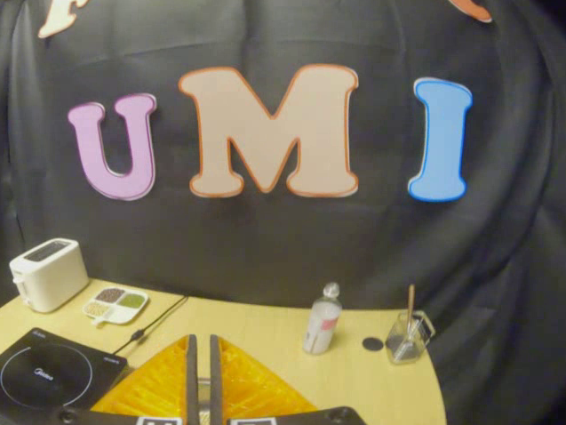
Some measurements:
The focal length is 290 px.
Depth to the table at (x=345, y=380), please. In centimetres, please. 49
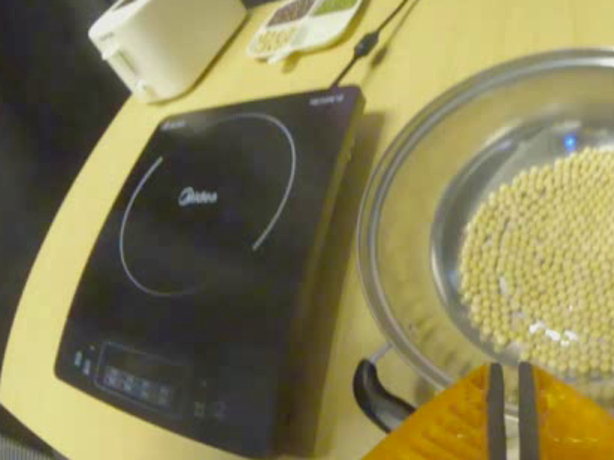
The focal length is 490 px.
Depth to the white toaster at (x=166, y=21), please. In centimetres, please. 59
